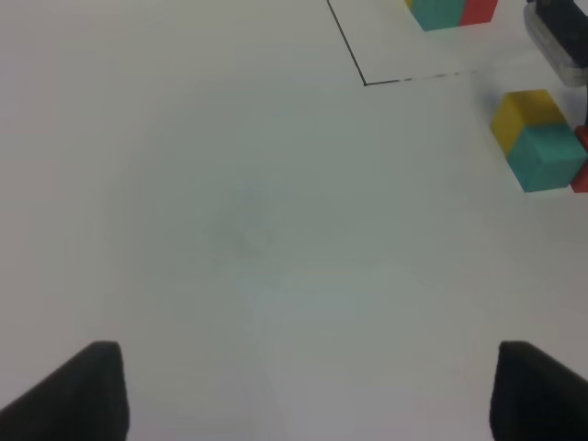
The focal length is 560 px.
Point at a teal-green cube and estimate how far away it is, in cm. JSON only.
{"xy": [548, 155], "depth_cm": 43.9}
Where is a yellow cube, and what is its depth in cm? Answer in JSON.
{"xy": [527, 107], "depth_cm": 46.9}
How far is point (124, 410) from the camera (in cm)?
10.3
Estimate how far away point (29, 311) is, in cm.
38.6
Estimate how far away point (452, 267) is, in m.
0.422
